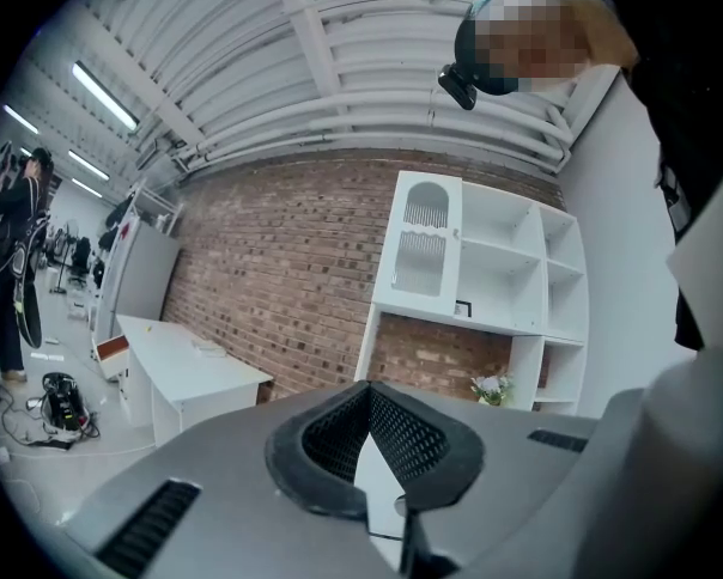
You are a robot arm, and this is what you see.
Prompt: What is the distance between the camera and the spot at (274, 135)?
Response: Its depth is about 119.7 centimeters.

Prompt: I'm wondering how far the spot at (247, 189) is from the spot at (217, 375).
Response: I get 159.8 centimeters.

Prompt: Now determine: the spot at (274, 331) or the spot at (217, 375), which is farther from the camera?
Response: The spot at (274, 331) sits farther back.

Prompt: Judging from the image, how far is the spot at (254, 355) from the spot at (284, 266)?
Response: Looks like 62.4 centimeters.

